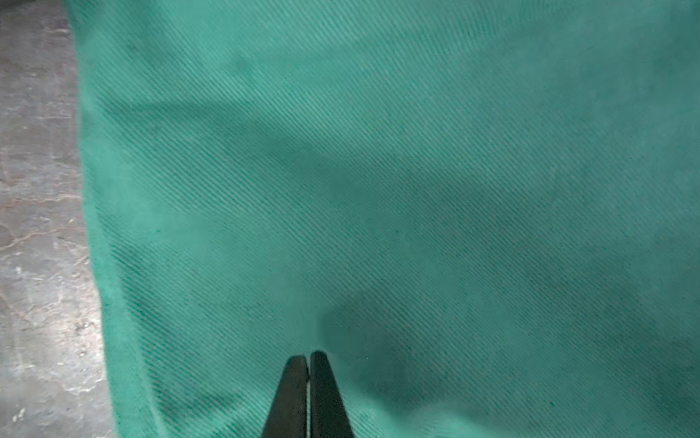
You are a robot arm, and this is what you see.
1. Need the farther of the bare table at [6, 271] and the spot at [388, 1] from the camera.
bare table at [6, 271]
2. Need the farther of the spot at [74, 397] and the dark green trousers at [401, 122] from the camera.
spot at [74, 397]
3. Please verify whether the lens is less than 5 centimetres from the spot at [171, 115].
No
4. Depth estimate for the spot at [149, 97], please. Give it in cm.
9.5
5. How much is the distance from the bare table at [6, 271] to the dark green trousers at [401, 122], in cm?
17.8
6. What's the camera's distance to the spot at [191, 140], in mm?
97
